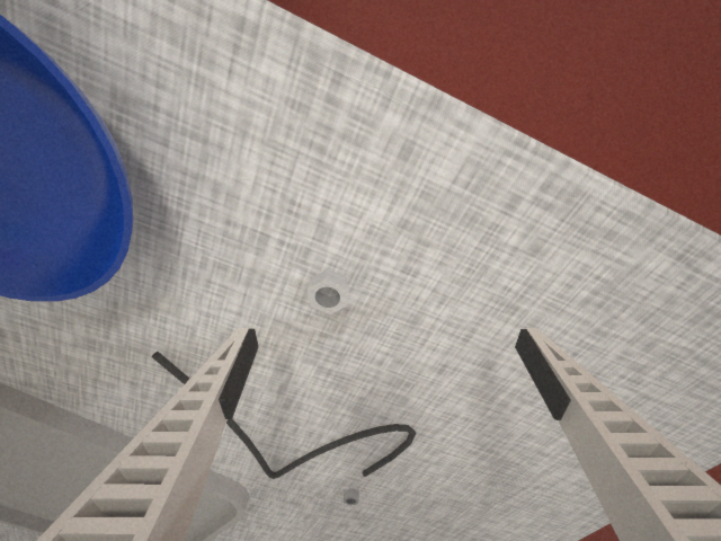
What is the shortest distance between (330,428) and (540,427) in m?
0.148

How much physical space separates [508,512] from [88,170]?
38.9 cm

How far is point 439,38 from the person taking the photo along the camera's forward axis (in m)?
0.652

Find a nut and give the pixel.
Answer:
[325, 300]

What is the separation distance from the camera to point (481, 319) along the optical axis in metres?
0.185

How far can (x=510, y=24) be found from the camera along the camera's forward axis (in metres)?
0.636

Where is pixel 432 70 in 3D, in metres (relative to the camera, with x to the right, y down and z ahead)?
(0.146, -0.409, 0.679)

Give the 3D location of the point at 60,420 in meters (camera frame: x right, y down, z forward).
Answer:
(-0.212, 0.106, 0.235)

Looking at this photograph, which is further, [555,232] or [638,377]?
[638,377]

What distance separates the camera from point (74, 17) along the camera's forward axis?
0.121 metres

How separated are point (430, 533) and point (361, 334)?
261 millimetres

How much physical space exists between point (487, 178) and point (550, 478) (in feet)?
0.841

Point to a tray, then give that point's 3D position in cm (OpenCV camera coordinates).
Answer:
(70, 466), at (-24.0, 16.2, 27.5)

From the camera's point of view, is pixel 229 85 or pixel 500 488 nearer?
pixel 229 85

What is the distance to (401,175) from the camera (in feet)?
0.478

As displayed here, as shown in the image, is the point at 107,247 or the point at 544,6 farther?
the point at 544,6

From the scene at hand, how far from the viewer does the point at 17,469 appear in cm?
28.1

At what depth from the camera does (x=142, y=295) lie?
0.185 m

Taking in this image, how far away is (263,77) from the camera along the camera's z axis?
12.8 centimetres
